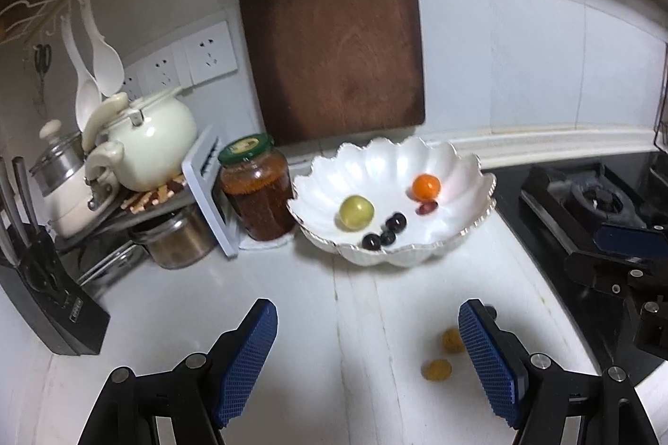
**Is the white scalloped bowl at (383,170) found to the left or right of the gas stove at (556,206) in this wrist-cam image? Answer in JSON.**
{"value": "left"}

**Suppose the white scalloped bowl at (383,170) doesn't move. Would the gas stove at (556,206) have to travel farther from the camera or closer to the camera to reach it? Answer in JSON.**
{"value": "farther"}

**Taking the gas stove at (556,206) as the fixed target, in which direction, right or left, must the blueberry at (395,223) travel within the frame? Answer in JSON.**
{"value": "right"}

**Judging by the photo, is the gas stove at (556,206) more to the left or more to the right than the green fruit at (356,210)? Answer in JSON.**
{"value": "right"}

**Does the width of the green fruit at (356,210) fall short of 1in? Answer in JSON.**
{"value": false}

